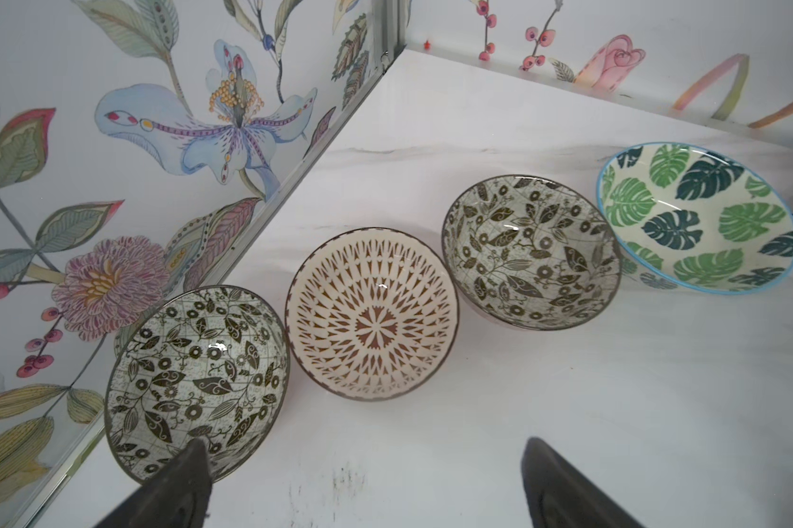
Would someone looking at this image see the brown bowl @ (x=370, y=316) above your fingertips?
Yes.
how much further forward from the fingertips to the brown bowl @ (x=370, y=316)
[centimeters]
15.1 cm more.
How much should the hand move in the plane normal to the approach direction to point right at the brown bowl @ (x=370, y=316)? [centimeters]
Shift 0.2 cm right and 5.2 cm down.
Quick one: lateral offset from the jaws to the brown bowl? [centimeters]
Looks like 0.2 cm right.
